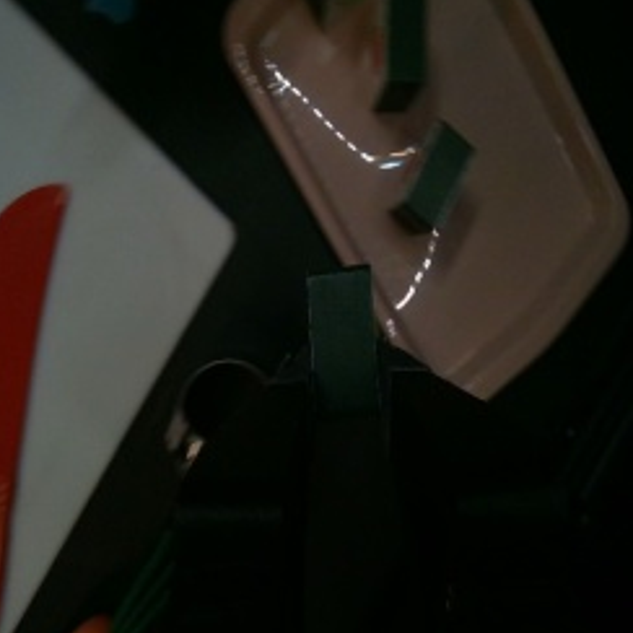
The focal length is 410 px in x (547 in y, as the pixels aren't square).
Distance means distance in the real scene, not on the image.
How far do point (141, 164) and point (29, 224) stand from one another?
65mm

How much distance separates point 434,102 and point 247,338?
0.148m

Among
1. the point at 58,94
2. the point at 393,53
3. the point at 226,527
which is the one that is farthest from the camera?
the point at 58,94

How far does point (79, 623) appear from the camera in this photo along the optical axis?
9.20 inches

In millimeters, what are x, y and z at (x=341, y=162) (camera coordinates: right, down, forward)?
(14, -66, 231)

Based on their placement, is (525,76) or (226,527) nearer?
(226,527)

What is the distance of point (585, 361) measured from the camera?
0.801ft

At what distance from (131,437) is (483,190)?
23.0 centimetres

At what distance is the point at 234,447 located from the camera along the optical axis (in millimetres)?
85

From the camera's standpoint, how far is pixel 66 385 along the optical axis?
0.743 ft

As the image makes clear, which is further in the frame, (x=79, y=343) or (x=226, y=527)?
(x=79, y=343)

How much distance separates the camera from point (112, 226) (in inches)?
8.83

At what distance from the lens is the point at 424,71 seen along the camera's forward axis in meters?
0.193

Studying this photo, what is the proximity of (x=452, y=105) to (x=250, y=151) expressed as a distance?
11.9 centimetres

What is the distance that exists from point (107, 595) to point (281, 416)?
20.5 centimetres

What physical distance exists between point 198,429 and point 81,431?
0.214ft

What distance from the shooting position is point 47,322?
0.224 m

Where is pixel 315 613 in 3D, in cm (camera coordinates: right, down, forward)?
(-0.1, 13.3, 24.1)

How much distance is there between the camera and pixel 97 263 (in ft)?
0.737

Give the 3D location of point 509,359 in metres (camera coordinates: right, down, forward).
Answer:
(0.112, 0.019, 0.233)

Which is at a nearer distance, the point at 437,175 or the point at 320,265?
the point at 437,175

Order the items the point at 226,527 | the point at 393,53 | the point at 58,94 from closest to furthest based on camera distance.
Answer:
1. the point at 226,527
2. the point at 393,53
3. the point at 58,94

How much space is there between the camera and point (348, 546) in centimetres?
24.0
